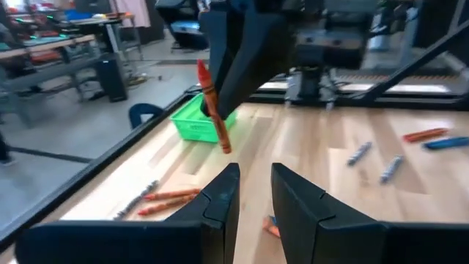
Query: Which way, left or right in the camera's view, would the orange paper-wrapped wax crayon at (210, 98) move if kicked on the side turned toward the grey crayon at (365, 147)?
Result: left
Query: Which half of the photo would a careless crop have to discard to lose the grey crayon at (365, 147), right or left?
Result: right
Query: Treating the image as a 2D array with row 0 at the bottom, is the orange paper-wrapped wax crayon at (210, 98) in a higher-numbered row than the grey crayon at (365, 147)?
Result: yes
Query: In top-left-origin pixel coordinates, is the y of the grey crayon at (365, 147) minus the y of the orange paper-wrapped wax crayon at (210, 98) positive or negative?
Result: positive
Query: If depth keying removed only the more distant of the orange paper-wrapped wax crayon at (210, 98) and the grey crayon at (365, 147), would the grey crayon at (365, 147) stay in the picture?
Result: no
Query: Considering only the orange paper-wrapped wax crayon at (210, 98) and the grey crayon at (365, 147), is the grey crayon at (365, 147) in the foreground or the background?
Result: the background
